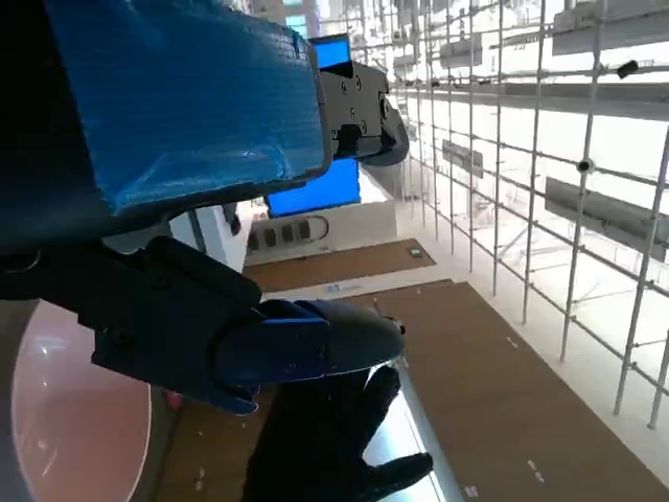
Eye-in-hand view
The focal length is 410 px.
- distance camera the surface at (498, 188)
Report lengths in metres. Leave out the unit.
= 3.682
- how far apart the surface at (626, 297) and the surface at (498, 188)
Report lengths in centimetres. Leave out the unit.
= 143.9
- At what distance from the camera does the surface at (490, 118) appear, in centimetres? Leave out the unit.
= 372.7
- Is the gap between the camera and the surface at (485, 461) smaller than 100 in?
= Yes.
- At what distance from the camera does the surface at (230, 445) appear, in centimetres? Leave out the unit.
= 243.5
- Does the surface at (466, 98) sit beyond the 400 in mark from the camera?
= No.
